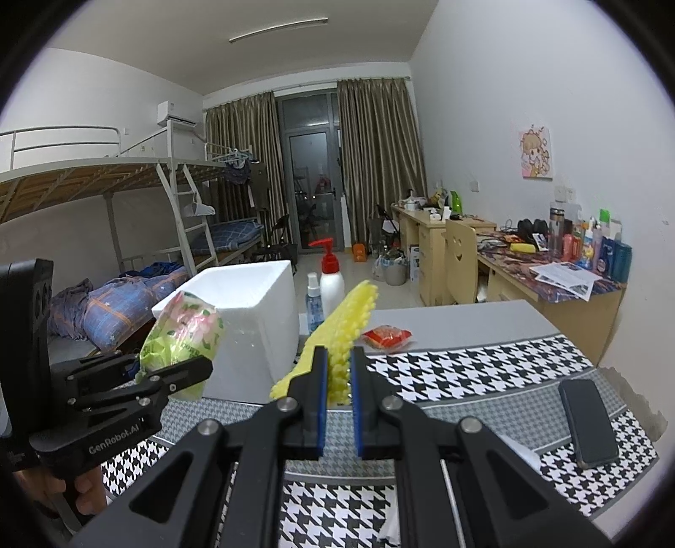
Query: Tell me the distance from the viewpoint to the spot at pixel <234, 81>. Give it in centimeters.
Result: 292.6
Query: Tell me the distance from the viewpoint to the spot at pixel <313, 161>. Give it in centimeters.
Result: 366.2
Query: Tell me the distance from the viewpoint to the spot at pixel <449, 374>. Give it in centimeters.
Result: 35.9
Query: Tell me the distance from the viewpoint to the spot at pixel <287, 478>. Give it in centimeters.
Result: 22.6
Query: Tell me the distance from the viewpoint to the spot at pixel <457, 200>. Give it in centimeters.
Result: 231.1
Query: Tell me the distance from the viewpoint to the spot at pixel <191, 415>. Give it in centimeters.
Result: 31.1
